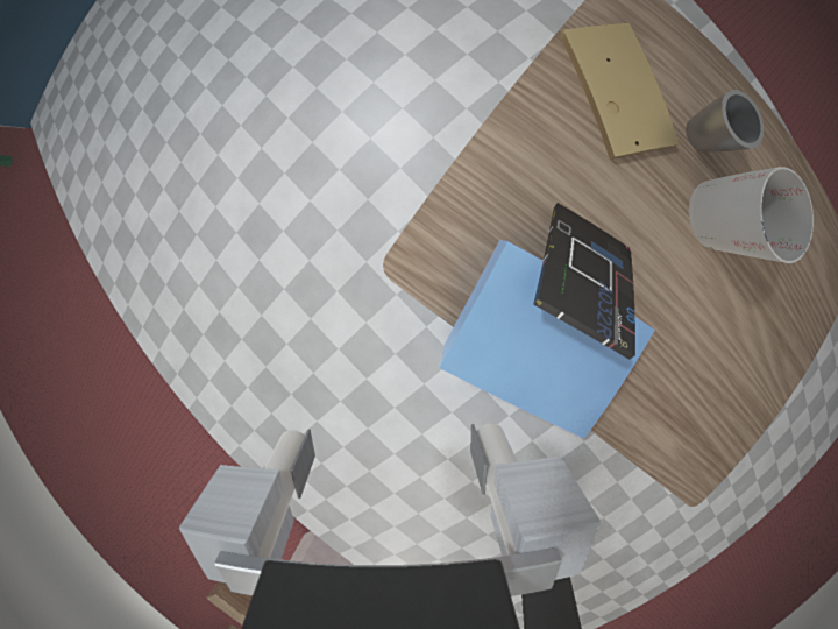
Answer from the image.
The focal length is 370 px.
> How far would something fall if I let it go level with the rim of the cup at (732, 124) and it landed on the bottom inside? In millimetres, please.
~71 mm
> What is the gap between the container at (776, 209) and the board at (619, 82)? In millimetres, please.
~45 mm
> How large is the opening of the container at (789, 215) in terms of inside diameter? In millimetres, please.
~71 mm
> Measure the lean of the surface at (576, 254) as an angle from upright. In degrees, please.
~38 degrees
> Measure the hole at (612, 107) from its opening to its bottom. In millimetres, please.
~3 mm
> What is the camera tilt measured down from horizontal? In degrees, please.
~75 degrees
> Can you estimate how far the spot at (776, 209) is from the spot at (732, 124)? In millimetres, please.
~88 mm
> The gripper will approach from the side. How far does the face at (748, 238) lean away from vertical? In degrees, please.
~1 degree
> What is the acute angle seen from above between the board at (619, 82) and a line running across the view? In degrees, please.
~72 degrees
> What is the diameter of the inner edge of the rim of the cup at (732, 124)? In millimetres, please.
~43 mm
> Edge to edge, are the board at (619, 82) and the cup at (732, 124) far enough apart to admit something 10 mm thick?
Yes
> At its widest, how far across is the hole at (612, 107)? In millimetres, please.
~13 mm
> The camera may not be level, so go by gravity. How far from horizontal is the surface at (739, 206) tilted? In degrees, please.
~89 degrees
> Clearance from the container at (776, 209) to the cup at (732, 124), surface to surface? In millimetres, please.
~19 mm
